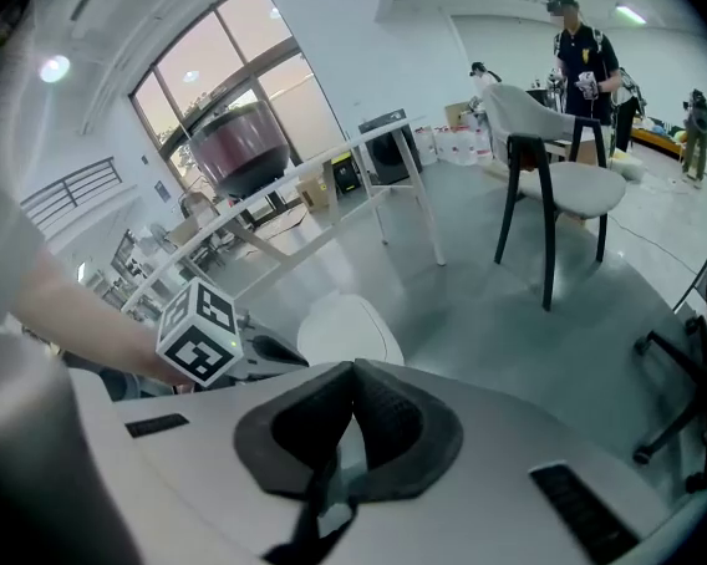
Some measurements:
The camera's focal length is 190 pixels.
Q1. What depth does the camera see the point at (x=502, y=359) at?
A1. roughly 585 millimetres

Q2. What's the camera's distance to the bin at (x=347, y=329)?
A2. roughly 470 millimetres

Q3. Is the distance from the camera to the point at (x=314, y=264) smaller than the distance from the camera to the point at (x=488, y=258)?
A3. no

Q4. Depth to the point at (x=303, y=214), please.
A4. roughly 3457 millimetres

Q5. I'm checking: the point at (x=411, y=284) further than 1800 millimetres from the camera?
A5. no

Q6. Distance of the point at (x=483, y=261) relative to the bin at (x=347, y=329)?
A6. roughly 904 millimetres

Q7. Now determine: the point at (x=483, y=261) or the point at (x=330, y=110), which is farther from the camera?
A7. the point at (x=330, y=110)

